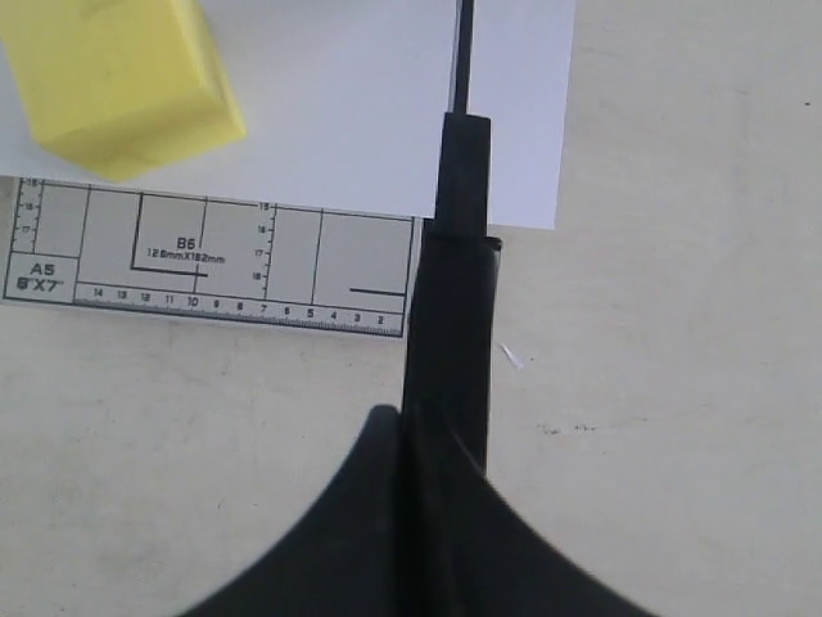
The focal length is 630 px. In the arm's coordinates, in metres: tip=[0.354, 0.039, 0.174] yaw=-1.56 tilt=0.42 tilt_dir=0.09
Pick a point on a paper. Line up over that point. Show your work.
Paper: at (341, 84)
Going straight down, the gripper lands at: (414, 372)
Offset right in the image ≈ -0.034 m
Offset up in the image ≈ 0.126 m
Image right, in the arm's axes = (cos(yaw), sin(yaw)) = (cos(-1.56), sin(-1.56)) = (0.011, -1.000)
Image up, in the arm's axes = (-sin(yaw), cos(yaw)) = (1.000, 0.011)
Move = offset right × image right + offset up × image up = -0.034 × (0.011, -1.000) + 0.126 × (1.000, 0.011) = (0.126, 0.035) m
Target = tip + move = (0.354, 0.039) + (0.126, 0.035) = (0.480, 0.074) m
Length of the move = √(0.126² + 0.035²) = 0.131 m
Lined up before moving (within 0.02 m)? 0.131 ≥ 0.02, so no
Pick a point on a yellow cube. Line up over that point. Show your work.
Yellow cube: at (126, 95)
Going straight down, the gripper lands at: (414, 372)
Offset right in the image ≈ -0.098 m
Offset up in the image ≈ 0.099 m
Image right, in the arm's axes = (cos(yaw), sin(yaw)) = (cos(-1.56), sin(-1.56)) = (0.011, -1.000)
Image up, in the arm's axes = (-sin(yaw), cos(yaw)) = (1.000, 0.011)
Move = offset right × image right + offset up × image up = -0.098 × (0.011, -1.000) + 0.099 × (1.000, 0.011) = (0.098, 0.099) m
Target = tip + move = (0.354, 0.039) + (0.098, 0.099) = (0.452, 0.138) m
Length of the move = √(0.098² + 0.099²) = 0.139 m
Lined up before moving (within 0.02 m)? 0.139 ≥ 0.02, so no
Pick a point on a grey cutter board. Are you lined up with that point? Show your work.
Grey cutter board: at (90, 247)
Going straight down, the gripper lands at: (414, 372)
Offset right in the image ≈ -0.139 m
Offset up in the image ≈ 0.055 m
Image right, in the arm's axes = (cos(yaw), sin(yaw)) = (cos(-1.56), sin(-1.56)) = (0.011, -1.000)
Image up, in the arm's axes = (-sin(yaw), cos(yaw)) = (1.000, 0.011)
Move = offset right × image right + offset up × image up = -0.139 × (0.011, -1.000) + 0.055 × (1.000, 0.011) = (0.053, 0.140) m
Target = tip + move = (0.354, 0.039) + (0.053, 0.140) = (0.407, 0.179) m
Length of the move = √(0.053² + 0.140²) = 0.150 m
Lined up (within 0.02 m)? 0.150 ≥ 0.02, so no
